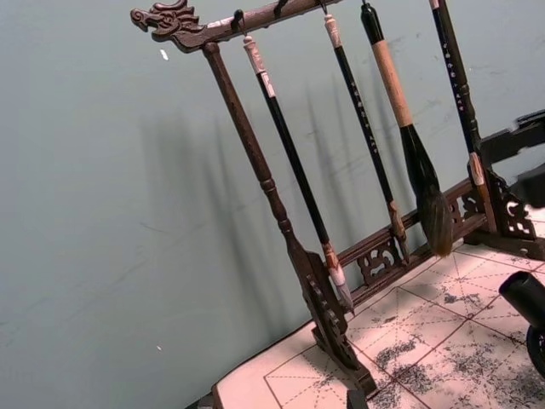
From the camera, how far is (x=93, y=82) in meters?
0.377

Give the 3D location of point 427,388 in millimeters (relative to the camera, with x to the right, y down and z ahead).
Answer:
(152, 188, 330)

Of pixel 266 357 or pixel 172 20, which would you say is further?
pixel 266 357

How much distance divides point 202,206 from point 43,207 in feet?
0.578

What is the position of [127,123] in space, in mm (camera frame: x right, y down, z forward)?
(-172, -89, 392)

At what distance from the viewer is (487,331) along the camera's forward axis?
0.352 metres

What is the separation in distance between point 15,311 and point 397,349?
0.432m

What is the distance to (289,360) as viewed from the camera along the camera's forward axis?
0.439m

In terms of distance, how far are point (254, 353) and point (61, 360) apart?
24.2 centimetres

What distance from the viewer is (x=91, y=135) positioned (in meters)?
0.377

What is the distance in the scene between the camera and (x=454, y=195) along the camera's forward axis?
0.421 metres

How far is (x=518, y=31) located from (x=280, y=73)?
45.4cm

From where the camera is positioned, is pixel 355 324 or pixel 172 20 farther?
pixel 355 324

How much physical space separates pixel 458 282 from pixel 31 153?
529 mm

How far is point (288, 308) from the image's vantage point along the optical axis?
49.8cm

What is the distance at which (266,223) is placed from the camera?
0.469 meters

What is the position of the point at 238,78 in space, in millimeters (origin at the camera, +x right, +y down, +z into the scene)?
(-44, -151, 419)

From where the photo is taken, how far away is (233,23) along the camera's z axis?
28.7 cm

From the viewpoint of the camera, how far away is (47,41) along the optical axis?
35.9cm

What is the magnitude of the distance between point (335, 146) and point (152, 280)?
30.8 cm
